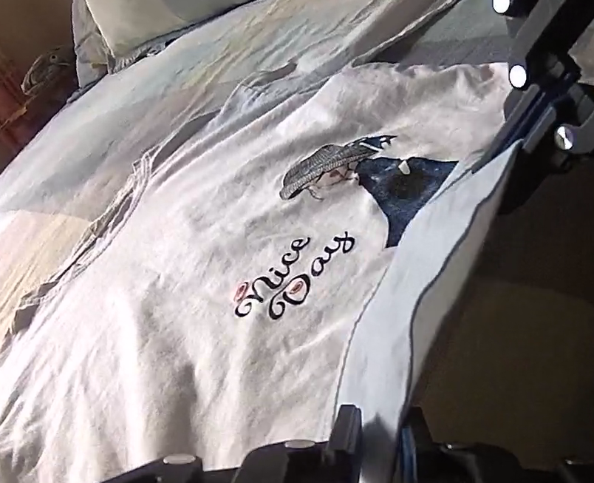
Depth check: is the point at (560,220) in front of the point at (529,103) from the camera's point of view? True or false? false
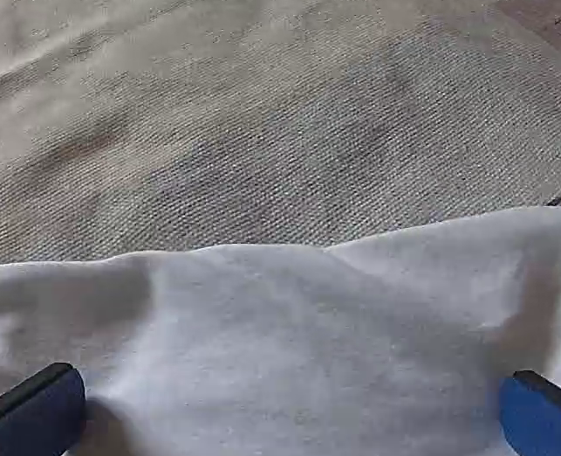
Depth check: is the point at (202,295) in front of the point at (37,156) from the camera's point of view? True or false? true
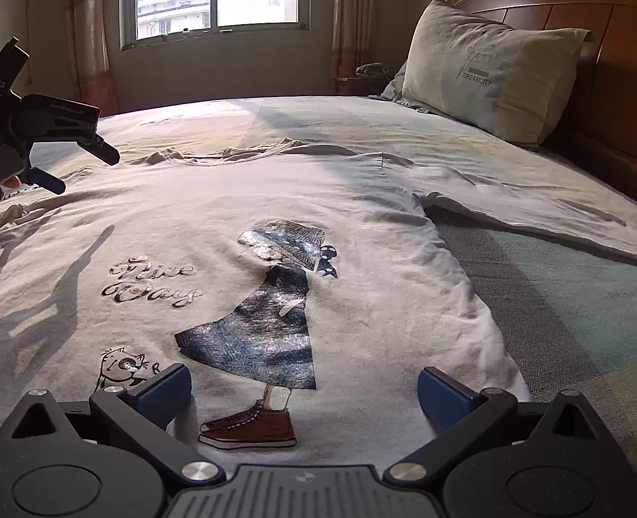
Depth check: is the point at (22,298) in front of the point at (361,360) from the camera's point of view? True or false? false
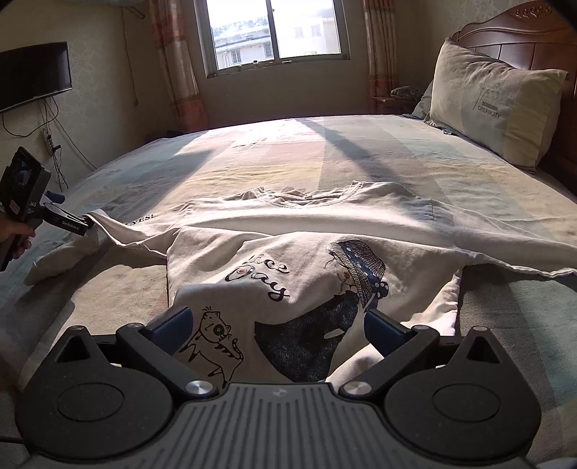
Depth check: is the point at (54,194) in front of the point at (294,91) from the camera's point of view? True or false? true
